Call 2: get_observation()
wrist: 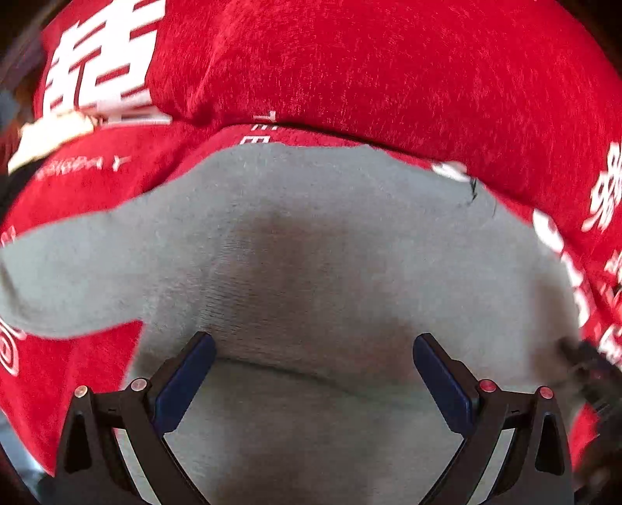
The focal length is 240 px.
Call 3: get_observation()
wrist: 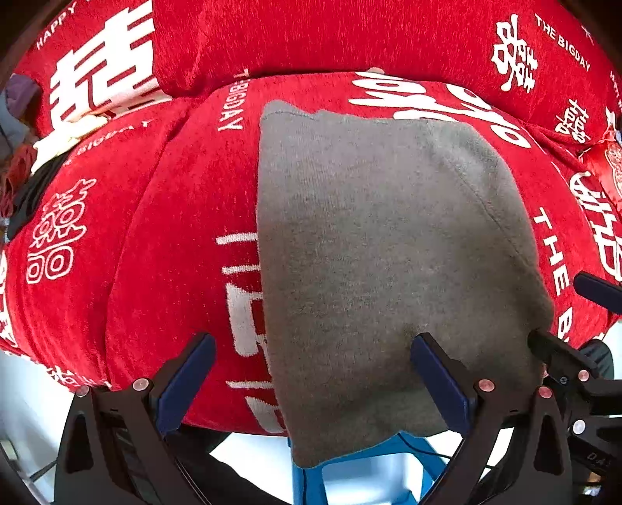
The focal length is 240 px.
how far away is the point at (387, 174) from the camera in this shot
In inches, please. approx. 5.9 inches
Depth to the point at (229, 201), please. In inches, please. approx. 7.7 inches
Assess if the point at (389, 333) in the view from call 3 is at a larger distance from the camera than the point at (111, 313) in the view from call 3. no
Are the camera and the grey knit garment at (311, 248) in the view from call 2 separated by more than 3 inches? yes
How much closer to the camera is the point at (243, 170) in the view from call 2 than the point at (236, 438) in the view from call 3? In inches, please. 13.6 inches
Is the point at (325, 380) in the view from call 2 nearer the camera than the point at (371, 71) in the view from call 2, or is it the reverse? the point at (325, 380) in the view from call 2
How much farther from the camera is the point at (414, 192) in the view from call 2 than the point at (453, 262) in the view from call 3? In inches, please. 3.4 inches
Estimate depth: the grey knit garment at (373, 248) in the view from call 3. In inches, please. approx. 5.1 inches
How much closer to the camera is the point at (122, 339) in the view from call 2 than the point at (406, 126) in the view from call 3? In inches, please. 2.4 inches
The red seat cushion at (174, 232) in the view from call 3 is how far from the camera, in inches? approx. 7.5 inches
